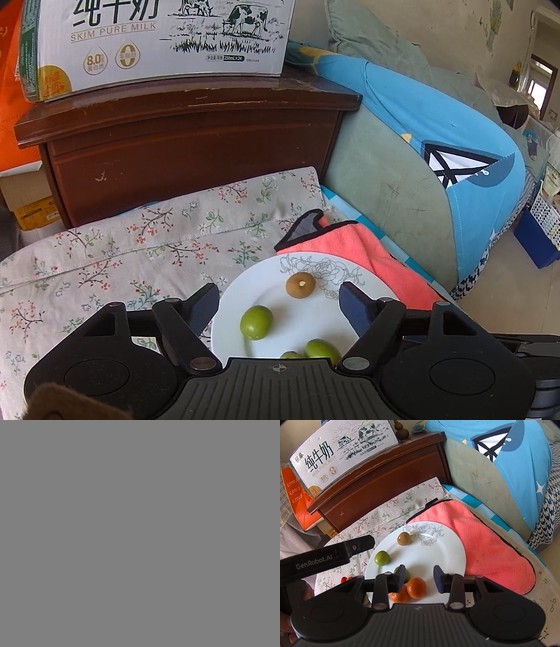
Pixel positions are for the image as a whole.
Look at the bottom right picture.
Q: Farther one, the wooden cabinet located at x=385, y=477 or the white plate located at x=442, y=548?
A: The more distant is the wooden cabinet.
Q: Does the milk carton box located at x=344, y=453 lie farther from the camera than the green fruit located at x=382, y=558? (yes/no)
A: Yes
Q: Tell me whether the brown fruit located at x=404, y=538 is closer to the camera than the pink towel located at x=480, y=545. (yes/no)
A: No
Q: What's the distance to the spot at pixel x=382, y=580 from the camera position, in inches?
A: I'd estimate 3 inches.
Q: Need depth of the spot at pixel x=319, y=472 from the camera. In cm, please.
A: It's about 29 centimeters away.
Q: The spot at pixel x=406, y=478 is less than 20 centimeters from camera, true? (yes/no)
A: No
